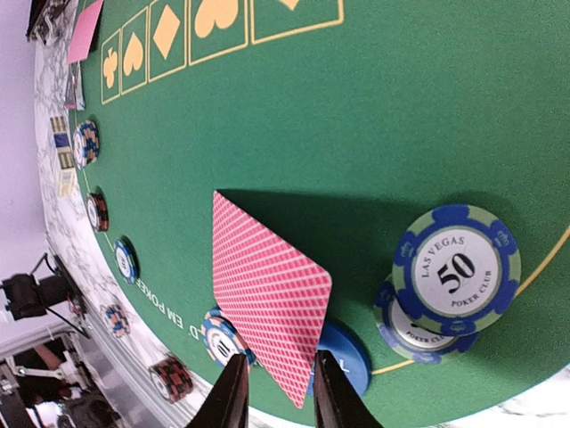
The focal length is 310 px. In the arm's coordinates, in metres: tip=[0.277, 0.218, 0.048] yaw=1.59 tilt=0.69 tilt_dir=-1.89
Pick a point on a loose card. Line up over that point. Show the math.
Loose card: at (267, 294)
Spot straight below the gripper: (297, 353)
Gap right in the picture ~ -0.019 m
Gap up in the picture ~ 0.015 m
Picture right, in the arm's axes = (cos(yaw), sin(yaw)) = (cos(1.59), sin(1.59)) = (-0.019, 1.000)
Picture up, in the arm's axes = (-sin(yaw), cos(yaw)) = (-1.000, -0.019)
Move = gap right * picture right + gap up * picture up = -0.019 * (-0.019, 1.000) + 0.015 * (-1.000, -0.019) = (-0.015, -0.019) m
New position = tip + move = (0.277, 0.218) + (-0.015, -0.019) = (0.262, 0.199) m
Length of the move = sqrt((-0.015)**2 + (-0.019)**2) = 0.024 m
Already lined up (within 0.02 m)? 0.024 >= 0.02, so no
